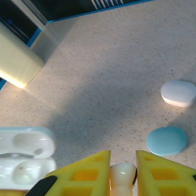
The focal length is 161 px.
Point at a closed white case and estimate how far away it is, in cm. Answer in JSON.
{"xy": [178, 93], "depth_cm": 26.3}
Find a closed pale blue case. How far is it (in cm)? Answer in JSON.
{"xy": [167, 141], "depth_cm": 23.5}
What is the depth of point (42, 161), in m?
0.111
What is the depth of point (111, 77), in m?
0.381
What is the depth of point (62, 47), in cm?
54.7
